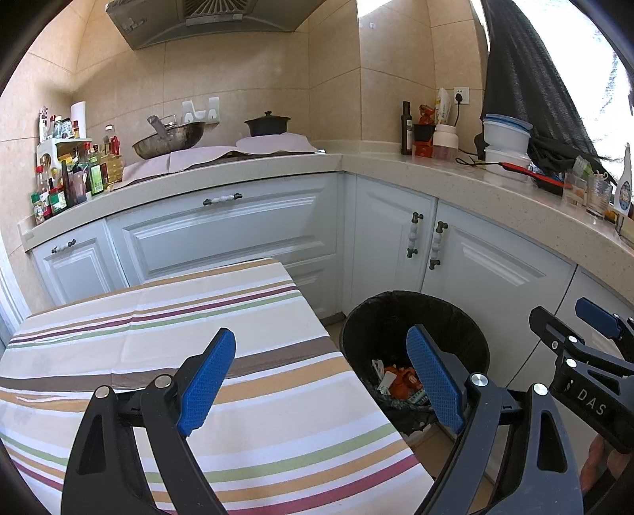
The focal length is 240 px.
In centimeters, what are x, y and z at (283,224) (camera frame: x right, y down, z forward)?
(-12.3, -14.0, 80.3)

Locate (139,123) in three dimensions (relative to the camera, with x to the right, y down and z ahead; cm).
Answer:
(-88.7, -70.0, 78.6)

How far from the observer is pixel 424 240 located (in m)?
0.559

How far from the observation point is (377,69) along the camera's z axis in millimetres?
716

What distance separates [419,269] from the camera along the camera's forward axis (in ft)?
1.969

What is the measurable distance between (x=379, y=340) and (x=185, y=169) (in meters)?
0.702

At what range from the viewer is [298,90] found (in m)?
1.066

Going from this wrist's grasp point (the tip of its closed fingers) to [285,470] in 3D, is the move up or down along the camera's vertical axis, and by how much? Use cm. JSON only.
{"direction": "down", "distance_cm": 14.0}

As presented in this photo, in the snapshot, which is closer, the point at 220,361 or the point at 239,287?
the point at 220,361

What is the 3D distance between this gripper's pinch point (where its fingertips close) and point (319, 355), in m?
0.159

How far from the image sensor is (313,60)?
3.117 feet

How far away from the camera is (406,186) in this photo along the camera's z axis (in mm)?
543

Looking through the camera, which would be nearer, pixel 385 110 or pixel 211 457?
pixel 211 457

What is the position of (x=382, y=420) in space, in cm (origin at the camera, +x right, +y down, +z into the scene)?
(6.0, 14.9, 19.5)

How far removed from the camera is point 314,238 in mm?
880

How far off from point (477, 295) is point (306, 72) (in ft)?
4.381

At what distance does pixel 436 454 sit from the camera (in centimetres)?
55.6

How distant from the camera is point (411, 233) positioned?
1.821 feet

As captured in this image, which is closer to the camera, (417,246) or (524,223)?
(524,223)

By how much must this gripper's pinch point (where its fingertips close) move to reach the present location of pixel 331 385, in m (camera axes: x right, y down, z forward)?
(0.012, 0.092, 0.106)

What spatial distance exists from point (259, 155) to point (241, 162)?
7.7 cm

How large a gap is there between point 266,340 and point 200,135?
34.78 inches

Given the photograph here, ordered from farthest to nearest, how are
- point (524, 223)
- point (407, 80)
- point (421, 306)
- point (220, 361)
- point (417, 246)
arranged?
point (407, 80) → point (417, 246) → point (421, 306) → point (524, 223) → point (220, 361)

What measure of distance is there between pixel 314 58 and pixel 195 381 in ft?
4.666

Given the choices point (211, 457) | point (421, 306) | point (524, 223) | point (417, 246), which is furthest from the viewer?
point (417, 246)

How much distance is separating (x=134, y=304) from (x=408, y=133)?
3.472 feet

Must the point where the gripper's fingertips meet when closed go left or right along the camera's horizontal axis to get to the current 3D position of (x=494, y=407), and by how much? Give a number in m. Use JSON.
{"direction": "right", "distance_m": 0.055}
